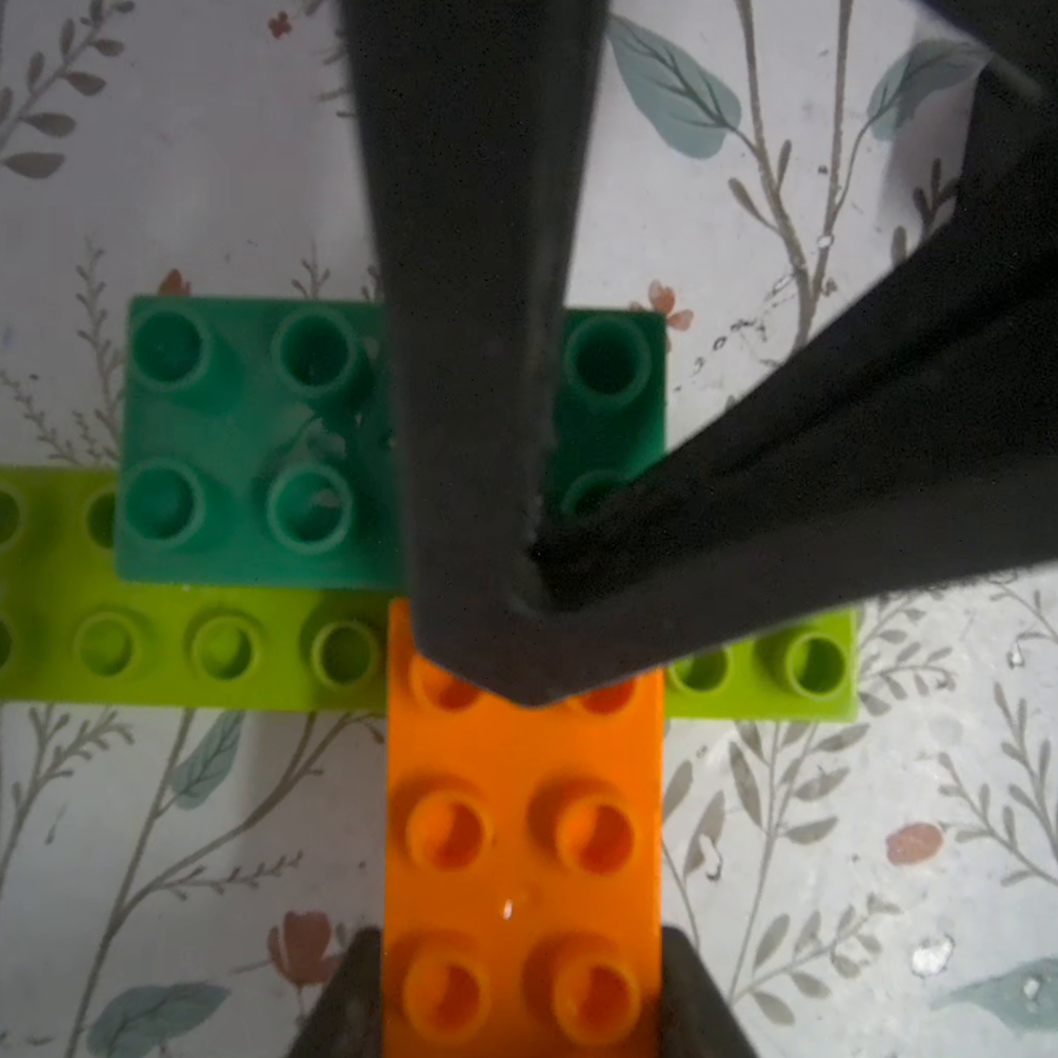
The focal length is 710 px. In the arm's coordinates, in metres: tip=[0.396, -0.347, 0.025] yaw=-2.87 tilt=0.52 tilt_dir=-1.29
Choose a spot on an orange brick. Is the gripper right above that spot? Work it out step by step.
Orange brick: pixel (519, 865)
Where the gripper would land: (531, 962)
Error right in the image ~ -0.001 m
Error up in the image ~ 0.018 m
Image right, in the arm's axes = (cos(yaw), sin(yaw)) = (cos(-2.87), sin(-2.87)) = (-0.963, -0.268)
Image up, in the arm's axes = (-sin(yaw), cos(yaw)) = (0.268, -0.963)
Move = error right * image right + error up * image up = -0.001 * (-0.963, -0.268) + 0.018 * (0.268, -0.963) = (0.006, -0.017) m
Target = tip + move = (0.396, -0.347) + (0.006, -0.017) = (0.402, -0.364) m
Distance to move = sqrt(0.006**2 + (-0.017)**2) = 0.018 m
Lined up (within 0.02 m)? 0.018 < 0.02, so yes
